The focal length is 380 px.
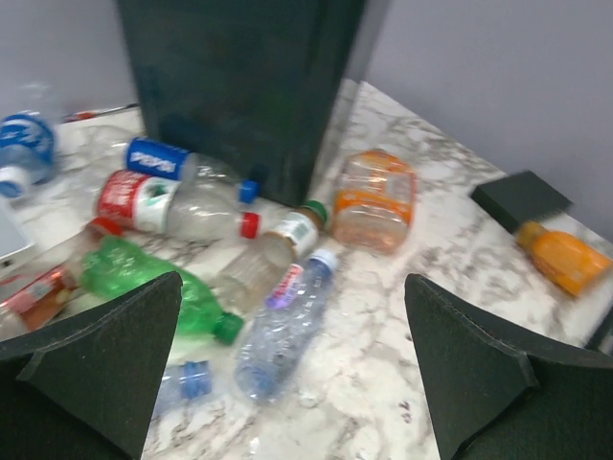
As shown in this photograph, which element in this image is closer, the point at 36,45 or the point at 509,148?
the point at 36,45

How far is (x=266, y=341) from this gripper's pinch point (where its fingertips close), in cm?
25.2

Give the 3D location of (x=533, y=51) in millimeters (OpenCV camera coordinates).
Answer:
(389, -318, 643)

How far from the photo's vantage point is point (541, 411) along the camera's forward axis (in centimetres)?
6.3

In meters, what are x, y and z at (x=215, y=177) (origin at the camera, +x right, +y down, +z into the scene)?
(-0.121, -0.074, 0.486)

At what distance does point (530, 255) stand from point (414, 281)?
52.1 centimetres

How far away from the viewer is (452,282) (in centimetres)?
50.1

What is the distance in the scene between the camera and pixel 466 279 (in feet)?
1.673

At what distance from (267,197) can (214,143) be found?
0.338 feet

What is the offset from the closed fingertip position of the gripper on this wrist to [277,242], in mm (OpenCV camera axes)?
(-30, -10, 278)

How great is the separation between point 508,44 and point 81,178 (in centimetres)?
72.8

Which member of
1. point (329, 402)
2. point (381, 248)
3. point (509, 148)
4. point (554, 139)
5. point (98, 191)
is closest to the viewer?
point (329, 402)

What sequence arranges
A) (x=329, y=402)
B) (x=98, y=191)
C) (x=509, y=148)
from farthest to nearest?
(x=509, y=148) → (x=98, y=191) → (x=329, y=402)

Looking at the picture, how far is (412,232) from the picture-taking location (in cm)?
55.5

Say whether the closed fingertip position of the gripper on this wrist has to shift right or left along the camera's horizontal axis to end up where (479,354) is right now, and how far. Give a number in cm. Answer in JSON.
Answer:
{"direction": "right", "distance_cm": 4.6}

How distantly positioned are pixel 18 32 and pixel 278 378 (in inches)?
22.36

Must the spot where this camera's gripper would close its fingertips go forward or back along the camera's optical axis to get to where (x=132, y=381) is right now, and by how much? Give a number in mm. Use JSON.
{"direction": "back", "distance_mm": 41}

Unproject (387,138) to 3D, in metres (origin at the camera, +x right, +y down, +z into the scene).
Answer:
(0.152, -0.188, 0.732)

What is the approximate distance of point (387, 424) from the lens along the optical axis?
356mm

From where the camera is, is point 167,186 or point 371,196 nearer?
point 167,186

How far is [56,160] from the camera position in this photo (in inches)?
20.40

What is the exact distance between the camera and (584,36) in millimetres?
585

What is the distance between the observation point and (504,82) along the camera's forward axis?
2.282ft

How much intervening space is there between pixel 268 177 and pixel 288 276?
0.152 metres

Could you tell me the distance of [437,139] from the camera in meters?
0.768

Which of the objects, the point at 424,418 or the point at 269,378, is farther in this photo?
the point at 424,418

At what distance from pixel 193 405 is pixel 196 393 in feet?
0.080
